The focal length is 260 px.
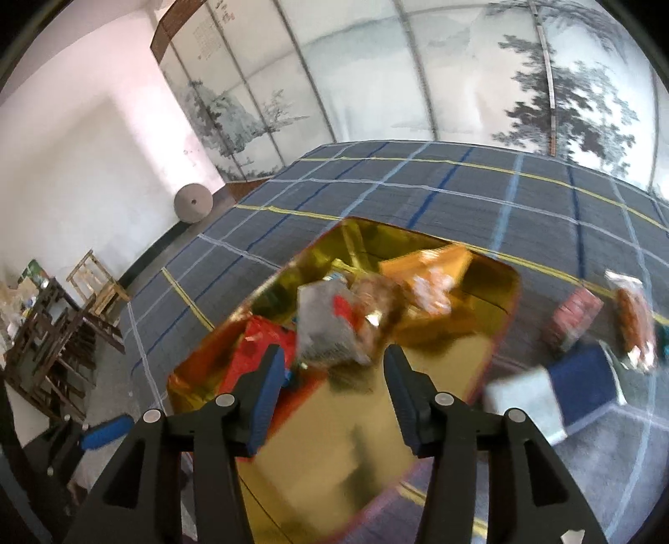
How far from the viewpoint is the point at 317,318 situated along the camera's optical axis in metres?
0.18

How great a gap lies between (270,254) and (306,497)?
0.958ft

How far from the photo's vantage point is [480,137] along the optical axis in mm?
741

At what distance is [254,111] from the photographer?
1.26 metres

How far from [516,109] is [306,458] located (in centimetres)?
103.8

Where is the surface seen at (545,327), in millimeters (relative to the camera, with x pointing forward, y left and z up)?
(153, -170, -34)

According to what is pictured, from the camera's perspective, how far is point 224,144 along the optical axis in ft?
5.42

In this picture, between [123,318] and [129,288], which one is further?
[129,288]

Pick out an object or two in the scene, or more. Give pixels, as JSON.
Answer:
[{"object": "clear wrapped snack", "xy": [631, 318]}, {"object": "reddish packet", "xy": [573, 318]}, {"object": "blue-and-white packet", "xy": [556, 389]}]

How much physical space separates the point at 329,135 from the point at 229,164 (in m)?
1.10

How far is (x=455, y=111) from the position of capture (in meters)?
0.73

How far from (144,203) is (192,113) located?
1261 mm

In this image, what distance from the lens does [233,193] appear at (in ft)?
7.12

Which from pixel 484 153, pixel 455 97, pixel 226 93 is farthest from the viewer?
pixel 226 93

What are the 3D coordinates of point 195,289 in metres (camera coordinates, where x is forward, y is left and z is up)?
(0.353, 0.208, -0.009)

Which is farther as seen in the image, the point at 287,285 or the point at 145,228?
the point at 145,228

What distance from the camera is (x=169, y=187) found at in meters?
2.33

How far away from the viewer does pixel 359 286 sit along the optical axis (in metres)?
0.22
